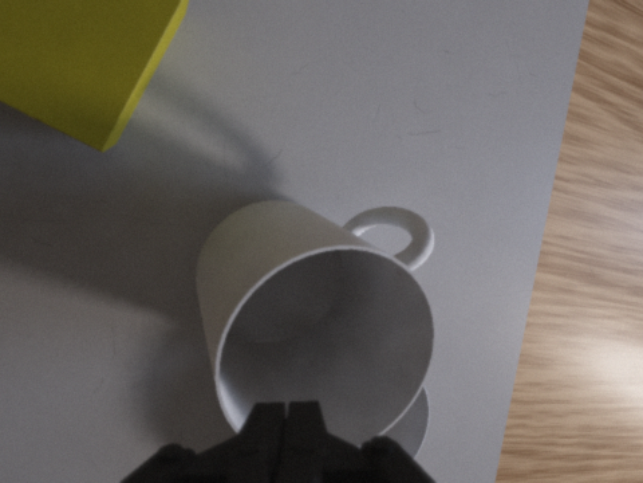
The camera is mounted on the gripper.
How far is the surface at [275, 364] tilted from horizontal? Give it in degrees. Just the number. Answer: 89
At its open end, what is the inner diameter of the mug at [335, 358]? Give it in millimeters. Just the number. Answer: 88
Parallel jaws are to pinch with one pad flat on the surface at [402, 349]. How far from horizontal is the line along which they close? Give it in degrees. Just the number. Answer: 0
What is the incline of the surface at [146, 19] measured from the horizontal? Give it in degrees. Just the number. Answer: 0
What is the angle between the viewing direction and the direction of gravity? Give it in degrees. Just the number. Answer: 24
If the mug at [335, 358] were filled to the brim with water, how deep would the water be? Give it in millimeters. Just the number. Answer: 103
